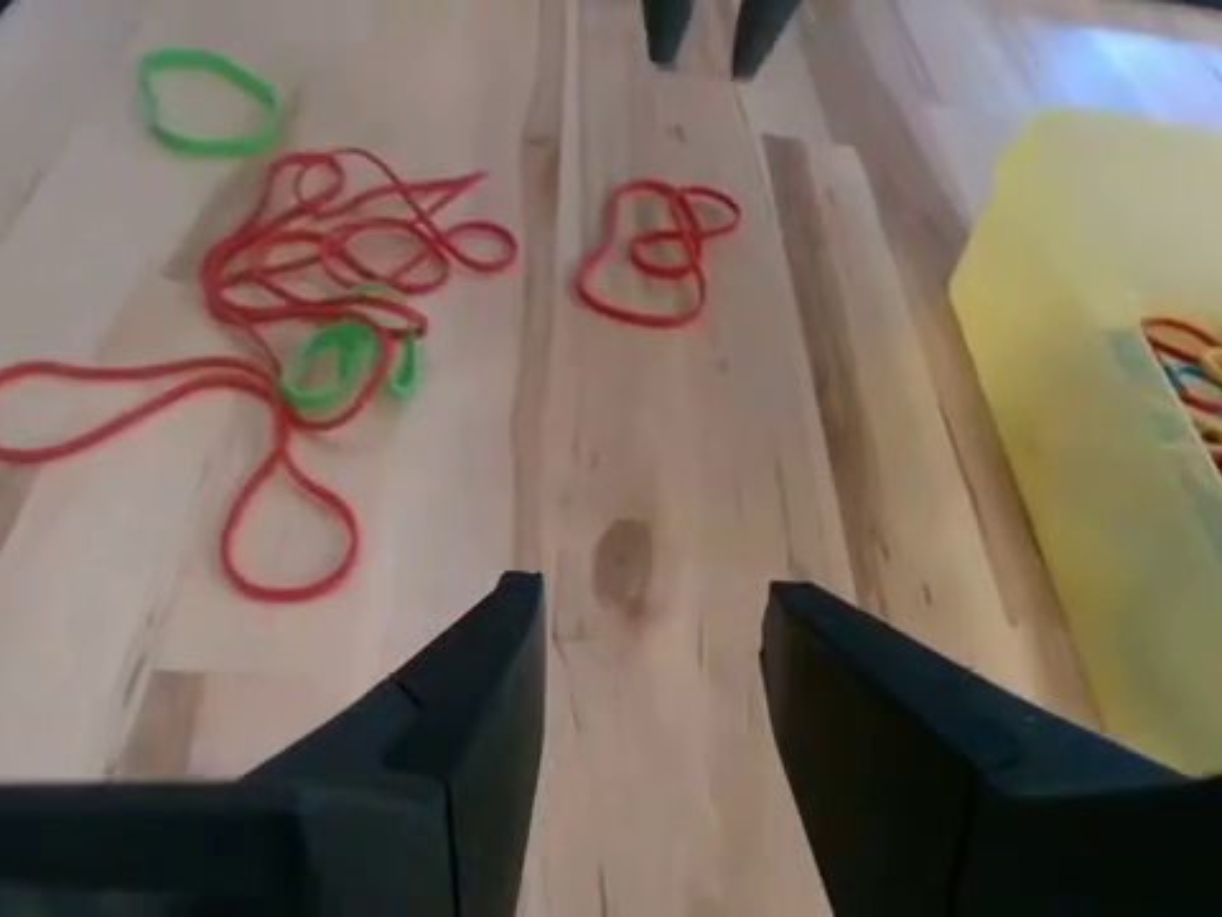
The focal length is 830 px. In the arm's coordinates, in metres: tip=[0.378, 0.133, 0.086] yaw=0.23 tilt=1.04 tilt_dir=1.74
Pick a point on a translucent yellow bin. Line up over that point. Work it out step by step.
Translucent yellow bin: pixel (1149, 217)
Going straight down, the gripper lands at: (590, 809)
Error right in the picture ≈ 0.204 m
Error up in the picture ≈ 0.206 m
Picture right, in the arm's axes = (cos(yaw), sin(yaw)) = (cos(0.23), sin(0.23)) = (0.974, 0.228)
Picture up, in the arm's axes = (-sin(yaw), cos(yaw)) = (-0.228, 0.974)
Move = error right × picture right + error up × picture up = 0.204 × (0.974, 0.228) + 0.206 × (-0.228, 0.974) = (0.152, 0.247) m
Goal = tip + move = (0.378, 0.133) + (0.152, 0.247) = (0.530, 0.380) m
Distance to move = √(0.152² + 0.247²) = 0.290 m
Lined up before the move (within 0.02 m)? 0.290 ≥ 0.02, so no
